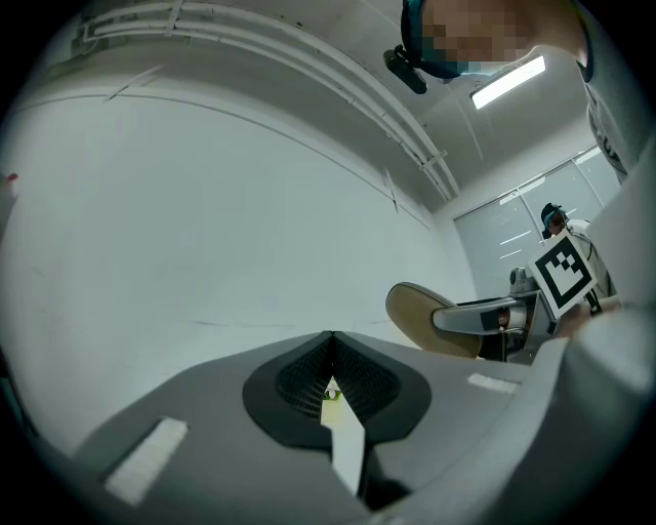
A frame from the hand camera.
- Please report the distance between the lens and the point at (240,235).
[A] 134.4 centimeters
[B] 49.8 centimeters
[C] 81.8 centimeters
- B
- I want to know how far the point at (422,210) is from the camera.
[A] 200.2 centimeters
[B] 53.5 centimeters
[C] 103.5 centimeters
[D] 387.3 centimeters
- A
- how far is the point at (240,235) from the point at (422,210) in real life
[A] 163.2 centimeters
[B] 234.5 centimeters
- B
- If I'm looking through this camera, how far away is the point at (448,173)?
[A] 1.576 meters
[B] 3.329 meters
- A
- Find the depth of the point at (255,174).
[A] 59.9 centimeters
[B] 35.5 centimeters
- A
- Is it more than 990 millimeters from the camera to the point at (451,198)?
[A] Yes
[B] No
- A
